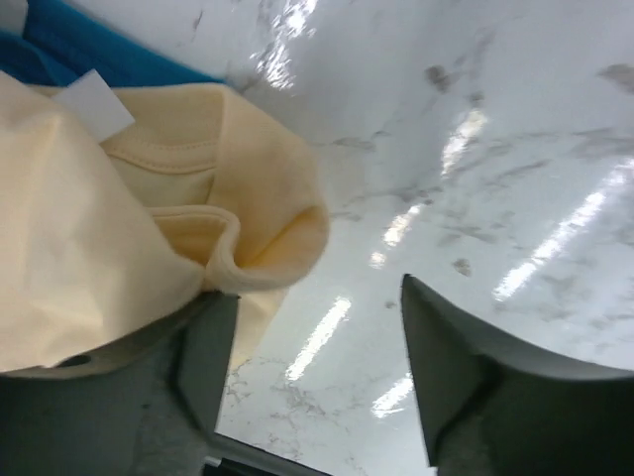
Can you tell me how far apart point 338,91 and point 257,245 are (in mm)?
65

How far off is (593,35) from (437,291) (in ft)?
0.384

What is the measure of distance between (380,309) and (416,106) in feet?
0.339

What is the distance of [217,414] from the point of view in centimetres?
12.1

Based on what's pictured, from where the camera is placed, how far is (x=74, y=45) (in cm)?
13.9

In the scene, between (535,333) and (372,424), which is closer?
(535,333)

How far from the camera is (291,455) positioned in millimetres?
294

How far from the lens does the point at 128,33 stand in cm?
14.2

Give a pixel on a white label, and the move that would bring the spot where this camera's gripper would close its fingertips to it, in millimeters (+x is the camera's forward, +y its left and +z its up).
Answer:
(91, 99), offset (-15, 79, 68)

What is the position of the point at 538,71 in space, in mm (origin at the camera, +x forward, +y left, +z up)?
(133, -75, 58)

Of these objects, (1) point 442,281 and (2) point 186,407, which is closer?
(2) point 186,407

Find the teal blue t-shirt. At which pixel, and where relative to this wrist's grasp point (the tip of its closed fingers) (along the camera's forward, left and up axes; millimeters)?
[109,55], offset (-9, 76, 86)

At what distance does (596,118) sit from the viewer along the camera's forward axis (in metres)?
0.139

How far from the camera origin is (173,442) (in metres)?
0.086

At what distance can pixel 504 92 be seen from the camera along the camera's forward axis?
13.8cm

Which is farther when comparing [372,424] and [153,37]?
[372,424]

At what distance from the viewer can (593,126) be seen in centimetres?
14.1

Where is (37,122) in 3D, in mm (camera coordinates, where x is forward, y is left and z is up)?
(101, 75, 31)

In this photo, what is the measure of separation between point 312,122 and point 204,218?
0.057 metres
